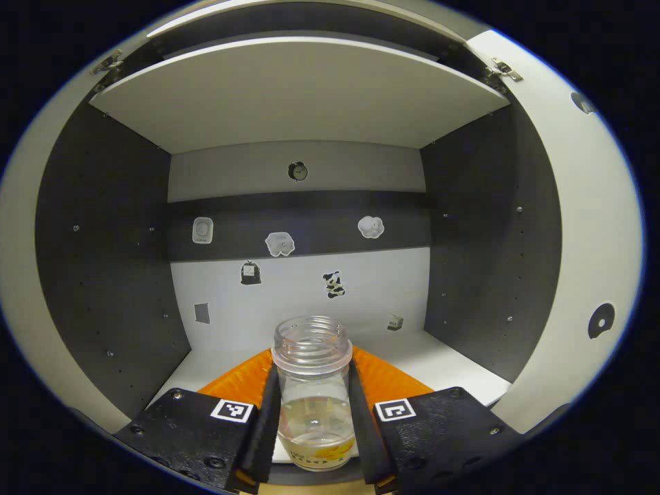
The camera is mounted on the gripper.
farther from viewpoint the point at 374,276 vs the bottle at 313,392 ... point at 374,276
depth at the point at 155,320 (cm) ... 23.2
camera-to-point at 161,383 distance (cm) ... 18.9
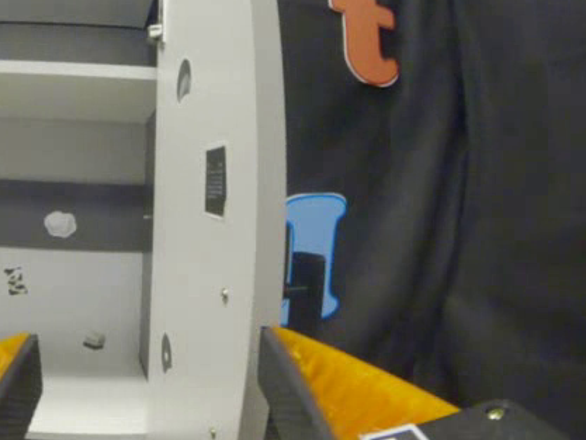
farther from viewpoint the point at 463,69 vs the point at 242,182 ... point at 463,69
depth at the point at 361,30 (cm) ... 91.5
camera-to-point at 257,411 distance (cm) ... 21.4
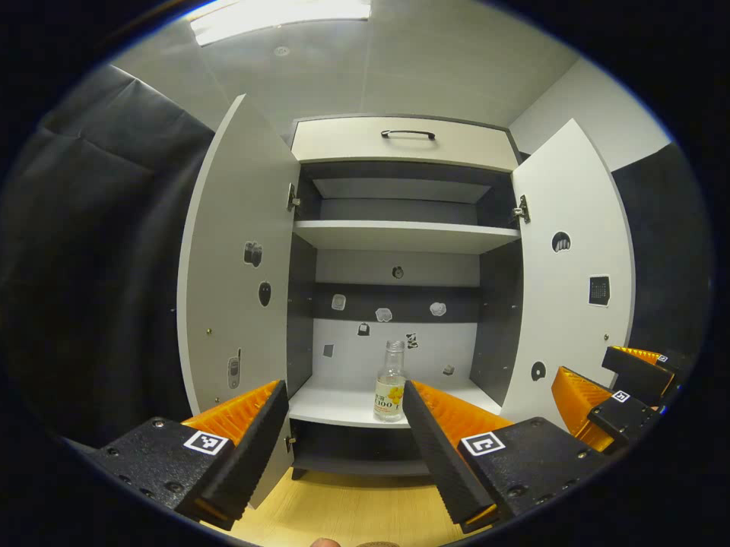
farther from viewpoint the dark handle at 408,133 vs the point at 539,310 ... dark handle at 408,133
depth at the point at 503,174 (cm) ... 45.0
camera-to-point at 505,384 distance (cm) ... 42.1
